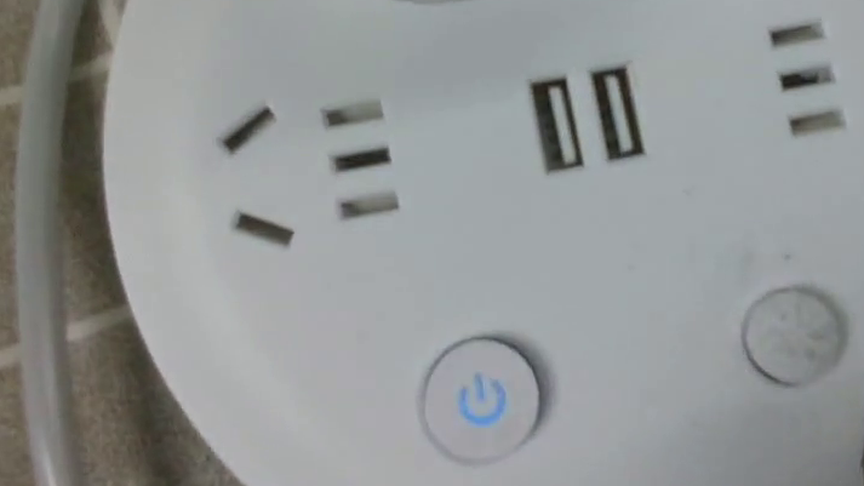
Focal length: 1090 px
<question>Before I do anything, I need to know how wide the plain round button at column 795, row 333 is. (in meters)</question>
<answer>0.014m</answer>
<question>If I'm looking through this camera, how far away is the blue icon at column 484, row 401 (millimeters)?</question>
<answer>141mm</answer>
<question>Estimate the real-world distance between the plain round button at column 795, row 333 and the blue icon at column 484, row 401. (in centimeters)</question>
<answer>4.2cm</answer>
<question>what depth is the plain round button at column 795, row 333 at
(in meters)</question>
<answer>0.145m</answer>
